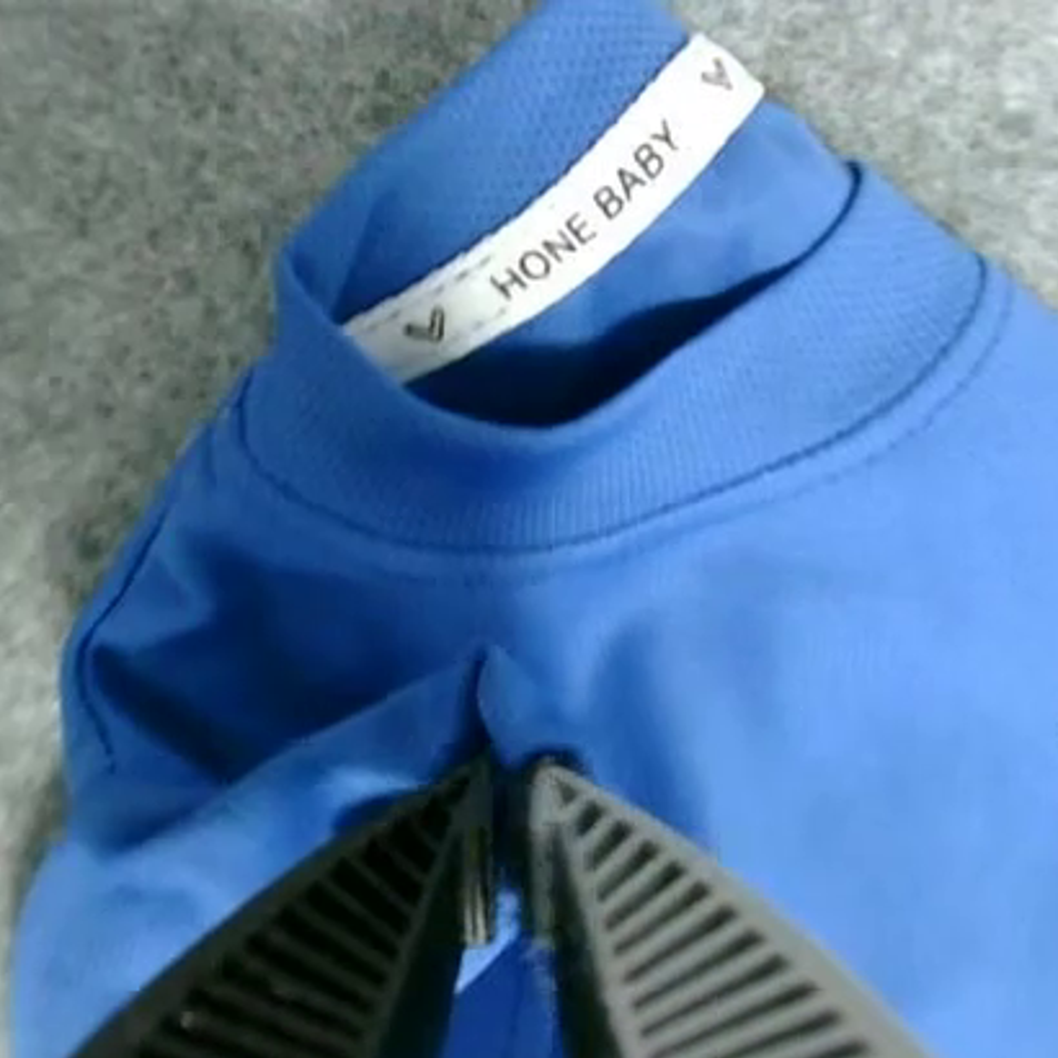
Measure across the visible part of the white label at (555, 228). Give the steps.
True size ≈ 5.5 cm
Opposite edges: (385, 370), (744, 71)
Size in pixels = √((744 − 385)² + (370 − 71)²) = 467 px
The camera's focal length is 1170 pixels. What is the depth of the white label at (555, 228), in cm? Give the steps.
Depth = focal length × true size ÷ size in pixels = 1170 × 5.5 ÷ 467 = 13.8 cm
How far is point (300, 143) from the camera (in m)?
0.153
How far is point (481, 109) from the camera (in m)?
0.135
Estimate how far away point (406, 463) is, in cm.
14.0
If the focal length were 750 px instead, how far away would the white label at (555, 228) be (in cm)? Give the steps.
Depth = focal length × true size ÷ size in pixels = 750 × 5.5 ÷ 467 = 8.8 cm
